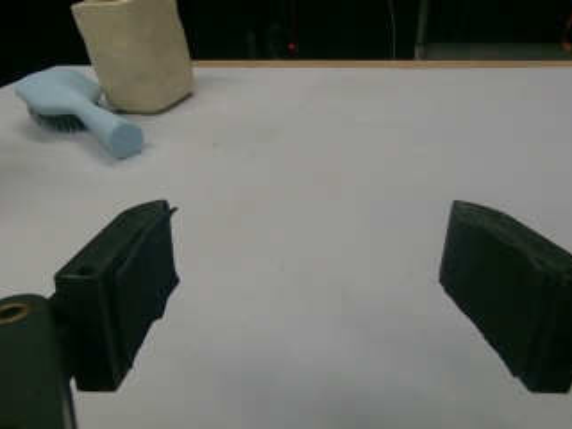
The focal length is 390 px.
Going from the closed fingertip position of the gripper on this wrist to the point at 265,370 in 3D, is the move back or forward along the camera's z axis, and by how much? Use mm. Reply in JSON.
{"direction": "forward", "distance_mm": 41}

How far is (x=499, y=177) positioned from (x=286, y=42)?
188.0 centimetres

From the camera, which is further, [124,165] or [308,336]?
[124,165]

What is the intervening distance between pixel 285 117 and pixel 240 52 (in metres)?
1.686

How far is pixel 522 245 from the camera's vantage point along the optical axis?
0.245 feet

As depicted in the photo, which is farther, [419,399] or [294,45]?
[294,45]

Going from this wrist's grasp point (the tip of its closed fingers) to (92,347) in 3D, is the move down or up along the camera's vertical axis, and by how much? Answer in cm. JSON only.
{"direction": "down", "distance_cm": 1.7}

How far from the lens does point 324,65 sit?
0.528m

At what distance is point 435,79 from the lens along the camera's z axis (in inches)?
15.28

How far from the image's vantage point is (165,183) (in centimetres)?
28.4

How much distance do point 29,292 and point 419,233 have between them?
212 millimetres

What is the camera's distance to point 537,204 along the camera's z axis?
21.7 cm

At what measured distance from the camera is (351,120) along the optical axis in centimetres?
33.3

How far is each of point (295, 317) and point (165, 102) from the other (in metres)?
0.309

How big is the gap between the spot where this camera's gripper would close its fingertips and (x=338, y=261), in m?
0.090

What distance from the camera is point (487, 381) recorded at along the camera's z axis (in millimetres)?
140

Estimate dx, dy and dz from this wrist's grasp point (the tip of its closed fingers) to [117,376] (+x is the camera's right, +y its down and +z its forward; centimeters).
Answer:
(-3.7, 2.4, -4.1)

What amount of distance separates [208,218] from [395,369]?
0.141 metres

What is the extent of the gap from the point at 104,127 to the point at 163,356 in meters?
0.224

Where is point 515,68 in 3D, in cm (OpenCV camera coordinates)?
(22.5, -14.3, 38.3)

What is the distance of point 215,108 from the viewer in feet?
1.312

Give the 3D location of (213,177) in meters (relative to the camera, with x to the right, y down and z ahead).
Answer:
(-0.053, -0.027, 0.282)

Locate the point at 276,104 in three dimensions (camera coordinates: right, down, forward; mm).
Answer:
(-10, -109, 385)

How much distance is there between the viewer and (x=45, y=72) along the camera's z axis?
42.2 centimetres

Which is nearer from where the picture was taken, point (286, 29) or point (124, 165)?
point (124, 165)

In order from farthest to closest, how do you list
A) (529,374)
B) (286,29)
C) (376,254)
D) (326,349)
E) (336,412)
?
(286,29) → (376,254) → (326,349) → (336,412) → (529,374)

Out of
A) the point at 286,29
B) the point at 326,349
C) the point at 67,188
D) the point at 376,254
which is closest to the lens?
the point at 326,349
